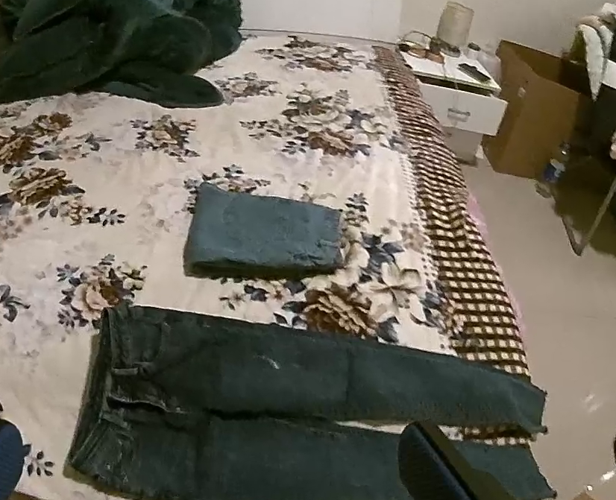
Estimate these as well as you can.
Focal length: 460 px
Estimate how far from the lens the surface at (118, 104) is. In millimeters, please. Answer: about 1278 mm
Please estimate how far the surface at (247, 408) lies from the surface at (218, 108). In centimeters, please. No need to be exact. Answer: about 94 cm
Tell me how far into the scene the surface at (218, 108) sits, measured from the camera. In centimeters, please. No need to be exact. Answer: about 133 cm
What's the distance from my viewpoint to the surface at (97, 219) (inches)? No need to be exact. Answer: about 37 in
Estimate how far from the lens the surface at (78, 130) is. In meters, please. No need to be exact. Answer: about 1.16 m
